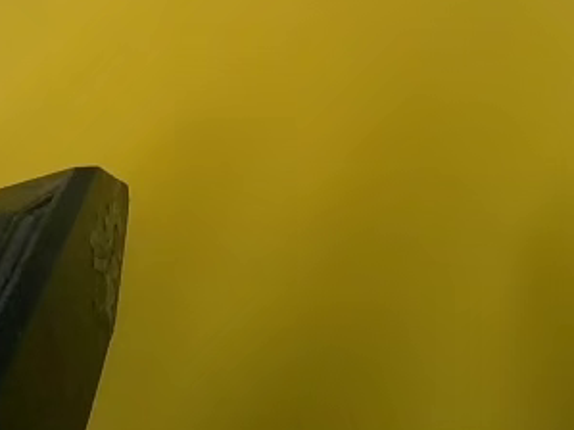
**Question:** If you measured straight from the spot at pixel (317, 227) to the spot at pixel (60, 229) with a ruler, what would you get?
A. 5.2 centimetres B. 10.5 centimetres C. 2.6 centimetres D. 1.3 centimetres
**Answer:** A

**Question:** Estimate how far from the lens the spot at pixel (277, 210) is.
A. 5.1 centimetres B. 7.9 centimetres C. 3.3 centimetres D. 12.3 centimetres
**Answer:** D

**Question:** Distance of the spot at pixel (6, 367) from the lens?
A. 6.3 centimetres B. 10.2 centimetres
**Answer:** A

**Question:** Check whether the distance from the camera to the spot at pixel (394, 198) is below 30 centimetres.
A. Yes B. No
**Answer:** A

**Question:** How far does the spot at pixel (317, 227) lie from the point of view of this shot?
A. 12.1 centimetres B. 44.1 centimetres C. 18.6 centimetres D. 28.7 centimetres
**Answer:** A

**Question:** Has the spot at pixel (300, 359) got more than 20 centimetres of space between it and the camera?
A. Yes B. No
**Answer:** B

